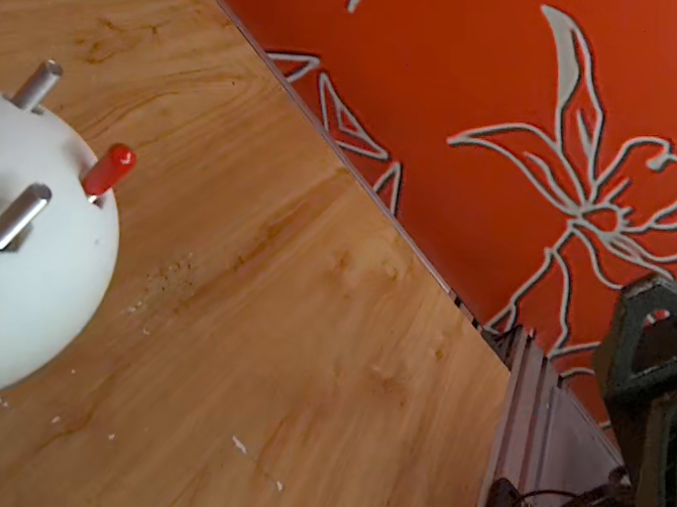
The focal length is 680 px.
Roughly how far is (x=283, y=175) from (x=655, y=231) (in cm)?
38.7

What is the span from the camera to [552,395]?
0.74 meters

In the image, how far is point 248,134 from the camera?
592mm

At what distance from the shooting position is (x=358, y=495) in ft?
1.57

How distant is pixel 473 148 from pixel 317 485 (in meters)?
0.38

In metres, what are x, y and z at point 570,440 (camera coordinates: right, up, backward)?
(0.256, -0.191, -0.724)

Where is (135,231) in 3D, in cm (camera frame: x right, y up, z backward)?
(-11.8, 1.6, -46.4)

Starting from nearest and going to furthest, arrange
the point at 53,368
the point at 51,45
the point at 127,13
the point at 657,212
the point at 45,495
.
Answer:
the point at 45,495 < the point at 53,368 < the point at 51,45 < the point at 127,13 < the point at 657,212

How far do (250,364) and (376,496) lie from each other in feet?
0.40

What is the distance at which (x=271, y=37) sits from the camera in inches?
29.70

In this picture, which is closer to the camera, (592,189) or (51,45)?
(51,45)

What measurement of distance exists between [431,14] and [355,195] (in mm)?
192

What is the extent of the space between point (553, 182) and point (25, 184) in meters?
0.54

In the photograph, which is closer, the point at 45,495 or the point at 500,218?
the point at 45,495

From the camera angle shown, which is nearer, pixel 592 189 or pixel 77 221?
pixel 77 221

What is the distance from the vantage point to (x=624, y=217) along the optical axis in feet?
2.22

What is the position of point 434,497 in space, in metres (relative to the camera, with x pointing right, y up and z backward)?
(0.078, -0.171, -0.530)

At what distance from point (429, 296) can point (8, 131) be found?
44.2 cm

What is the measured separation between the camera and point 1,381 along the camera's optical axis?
0.30 metres

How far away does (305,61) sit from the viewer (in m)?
0.75

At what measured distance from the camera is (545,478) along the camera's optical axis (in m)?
0.65

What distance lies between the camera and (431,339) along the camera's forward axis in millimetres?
631

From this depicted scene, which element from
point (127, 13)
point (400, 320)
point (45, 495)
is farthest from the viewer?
point (400, 320)
